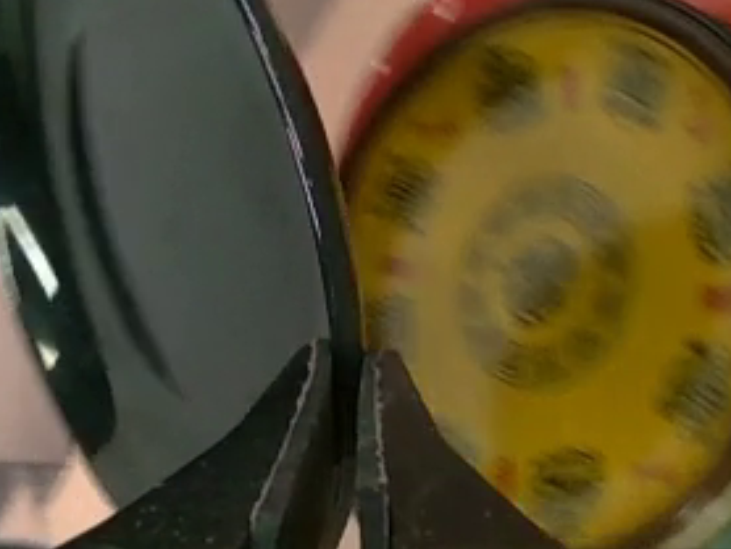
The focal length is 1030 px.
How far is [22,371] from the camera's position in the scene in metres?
0.358

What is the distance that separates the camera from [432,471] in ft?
0.325

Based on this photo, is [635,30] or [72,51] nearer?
[72,51]

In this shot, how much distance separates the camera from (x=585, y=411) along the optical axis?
0.247 metres

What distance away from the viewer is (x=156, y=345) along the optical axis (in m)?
0.216

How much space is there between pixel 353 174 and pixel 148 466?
12.0 cm

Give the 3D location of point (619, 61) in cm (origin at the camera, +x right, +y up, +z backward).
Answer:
(6.3, 5.2, -25.1)

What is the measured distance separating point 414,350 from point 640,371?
0.237ft

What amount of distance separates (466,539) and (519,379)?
0.184m

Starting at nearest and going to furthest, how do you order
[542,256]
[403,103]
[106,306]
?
[106,306] → [542,256] → [403,103]

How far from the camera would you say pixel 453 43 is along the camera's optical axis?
0.934ft

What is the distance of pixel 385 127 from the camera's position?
0.301 meters

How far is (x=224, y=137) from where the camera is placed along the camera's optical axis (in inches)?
6.91

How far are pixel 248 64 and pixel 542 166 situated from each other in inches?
4.98

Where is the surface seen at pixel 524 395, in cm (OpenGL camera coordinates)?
(4.0, -3.1, -26.1)

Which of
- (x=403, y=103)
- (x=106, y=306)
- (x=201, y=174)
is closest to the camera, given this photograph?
(x=201, y=174)

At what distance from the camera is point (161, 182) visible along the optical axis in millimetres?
197

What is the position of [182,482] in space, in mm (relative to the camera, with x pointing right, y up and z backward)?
(-17, -19, -97)

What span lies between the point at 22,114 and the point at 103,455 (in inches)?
3.04

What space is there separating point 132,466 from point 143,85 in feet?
0.276

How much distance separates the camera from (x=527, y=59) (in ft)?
0.886

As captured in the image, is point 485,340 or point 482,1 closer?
point 485,340

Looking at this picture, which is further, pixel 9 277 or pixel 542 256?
pixel 542 256
